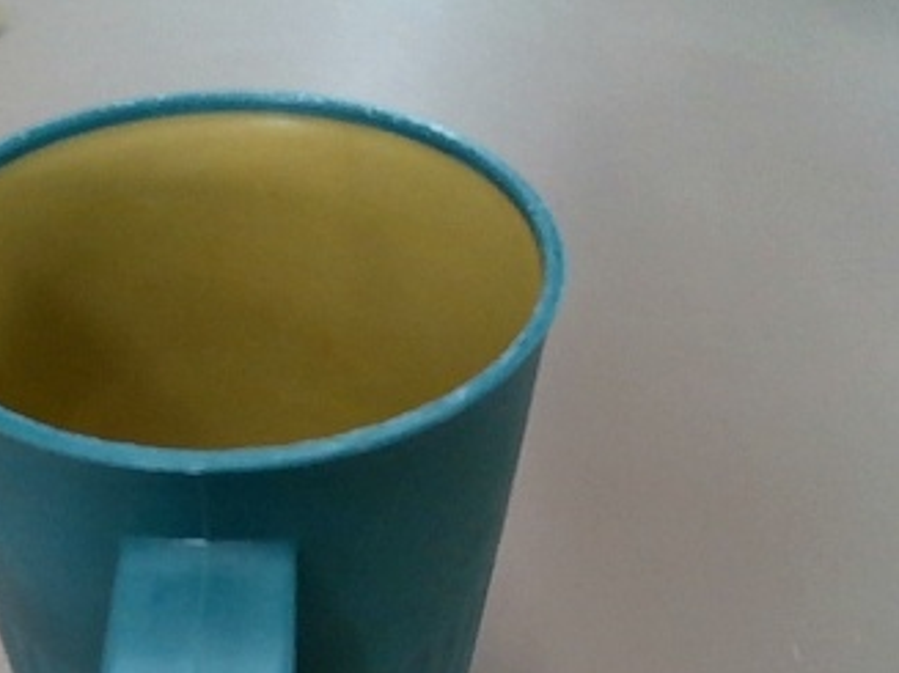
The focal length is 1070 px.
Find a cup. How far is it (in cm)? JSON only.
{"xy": [218, 339], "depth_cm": 16.8}
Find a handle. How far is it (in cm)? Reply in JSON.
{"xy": [199, 635], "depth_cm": 9.9}
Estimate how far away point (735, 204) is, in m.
0.47
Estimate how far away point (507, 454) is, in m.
0.13
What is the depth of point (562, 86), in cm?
54.4
